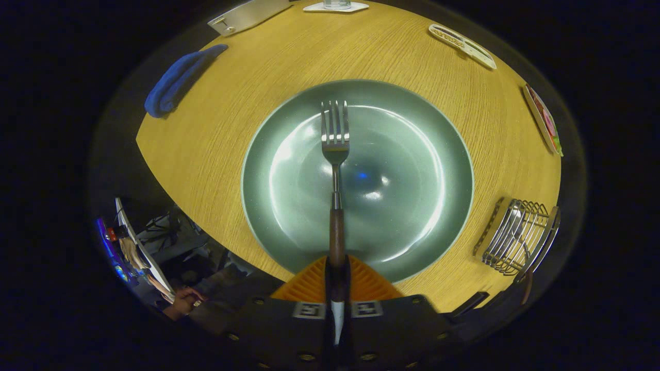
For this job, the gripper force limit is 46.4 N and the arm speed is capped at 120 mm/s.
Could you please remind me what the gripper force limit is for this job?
The gripper force limit is 46.4 N.

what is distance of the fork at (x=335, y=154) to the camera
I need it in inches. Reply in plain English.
As far as I can tell, the fork at (x=335, y=154) is 5.8 inches from the camera.

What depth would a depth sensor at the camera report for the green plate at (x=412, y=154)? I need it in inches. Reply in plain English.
The green plate at (x=412, y=154) has a depth from the camera of 5.8 inches.

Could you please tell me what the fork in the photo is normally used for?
Picking up and eating food

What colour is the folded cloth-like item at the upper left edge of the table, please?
Blue

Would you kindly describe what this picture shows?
A wide-angle view shows a fork held over an empty round plate on a wooden table, with a few other items around the table's edges.

